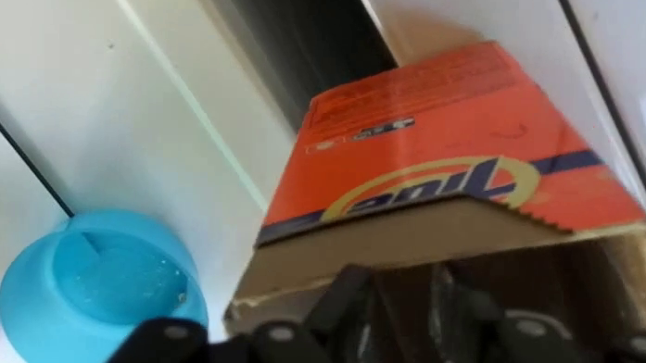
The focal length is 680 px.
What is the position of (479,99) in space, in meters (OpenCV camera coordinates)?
(0.059, -0.031, 0.264)

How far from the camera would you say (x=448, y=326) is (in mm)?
156

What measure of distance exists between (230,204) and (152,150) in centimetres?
5.5

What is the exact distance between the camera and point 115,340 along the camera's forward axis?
0.43 m

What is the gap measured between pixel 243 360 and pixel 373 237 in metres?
0.07

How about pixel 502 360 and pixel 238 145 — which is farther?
pixel 238 145

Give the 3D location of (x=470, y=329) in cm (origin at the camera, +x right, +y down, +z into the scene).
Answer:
(3.0, 3.0, 13.8)

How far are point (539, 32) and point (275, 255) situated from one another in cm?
23.8

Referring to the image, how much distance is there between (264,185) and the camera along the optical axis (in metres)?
0.40

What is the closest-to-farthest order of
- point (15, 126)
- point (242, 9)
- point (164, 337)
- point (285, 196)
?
1. point (164, 337)
2. point (285, 196)
3. point (242, 9)
4. point (15, 126)

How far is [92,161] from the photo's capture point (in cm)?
39.3

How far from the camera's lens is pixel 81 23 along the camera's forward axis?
35.9 cm

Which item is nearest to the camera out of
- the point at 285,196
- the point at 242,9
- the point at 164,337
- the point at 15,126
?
the point at 164,337

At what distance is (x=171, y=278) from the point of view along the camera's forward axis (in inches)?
16.72

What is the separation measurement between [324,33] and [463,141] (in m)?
0.16

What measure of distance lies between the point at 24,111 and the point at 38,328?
0.431 ft

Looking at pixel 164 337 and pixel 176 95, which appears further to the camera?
pixel 176 95

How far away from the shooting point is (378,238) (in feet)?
0.58

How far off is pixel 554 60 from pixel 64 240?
11.66 inches

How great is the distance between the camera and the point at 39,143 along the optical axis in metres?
0.39

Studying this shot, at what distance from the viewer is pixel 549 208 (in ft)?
0.55

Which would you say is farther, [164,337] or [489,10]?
[489,10]

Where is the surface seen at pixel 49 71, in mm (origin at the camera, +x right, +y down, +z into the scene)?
(-151, -61, 370)
